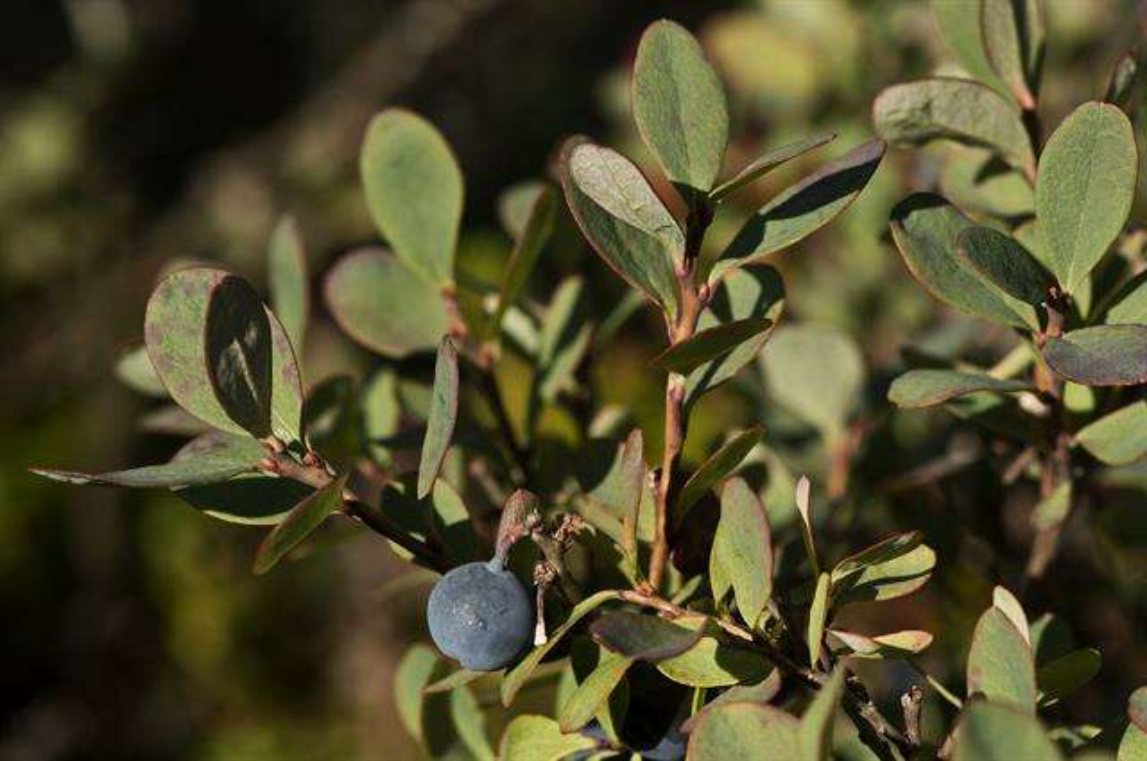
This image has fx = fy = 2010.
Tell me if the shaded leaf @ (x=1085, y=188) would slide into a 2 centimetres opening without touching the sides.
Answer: Yes.
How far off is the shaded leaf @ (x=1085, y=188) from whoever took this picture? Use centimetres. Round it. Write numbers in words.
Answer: Fourteen centimetres.
